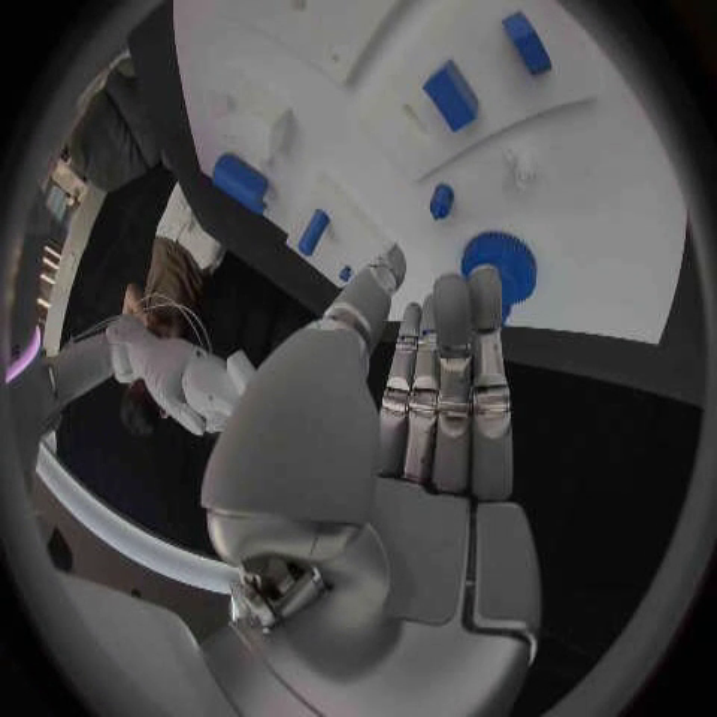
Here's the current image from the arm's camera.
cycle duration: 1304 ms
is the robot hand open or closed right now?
The hand is open, with its fingers extended.
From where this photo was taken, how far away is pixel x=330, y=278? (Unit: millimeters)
Around 308 millimetres
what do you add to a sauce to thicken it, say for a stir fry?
a cornstarch slurry
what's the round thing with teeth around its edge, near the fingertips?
a blue gear
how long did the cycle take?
The cycle took 1304 ms.
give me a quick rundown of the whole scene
A grey robotic hand reaches toward a white surface holding several blue parts, including blocks, cylinders and a gear. Another robot arm and a person are visible off to the left, over a dark floor.
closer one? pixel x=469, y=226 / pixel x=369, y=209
Pixel x=469, y=226
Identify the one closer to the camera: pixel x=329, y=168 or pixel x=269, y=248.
Pixel x=329, y=168
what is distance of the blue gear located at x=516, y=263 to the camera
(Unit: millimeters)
Around 106 millimetres
